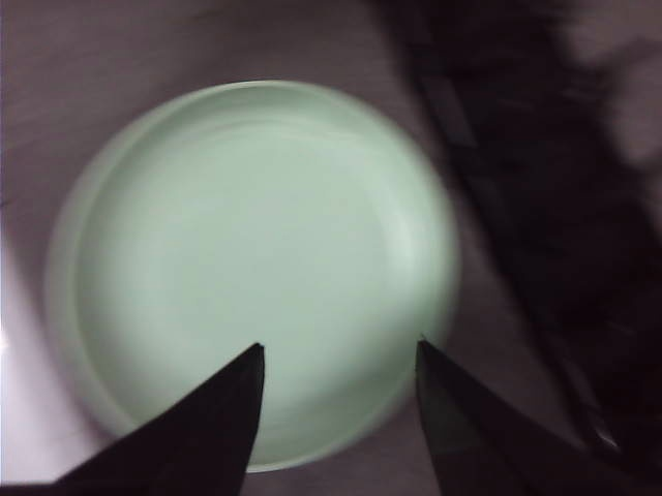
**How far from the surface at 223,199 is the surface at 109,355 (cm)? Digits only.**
10.5

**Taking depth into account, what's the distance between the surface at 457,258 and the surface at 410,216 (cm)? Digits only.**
4.8

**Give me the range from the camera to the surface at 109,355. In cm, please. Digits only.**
24.9

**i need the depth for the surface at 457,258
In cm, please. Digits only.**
30.6

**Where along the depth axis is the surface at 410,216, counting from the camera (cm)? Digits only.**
28.5

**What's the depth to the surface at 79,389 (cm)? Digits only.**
25.1

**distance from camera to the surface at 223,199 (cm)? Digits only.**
27.4

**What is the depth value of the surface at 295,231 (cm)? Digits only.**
28.1

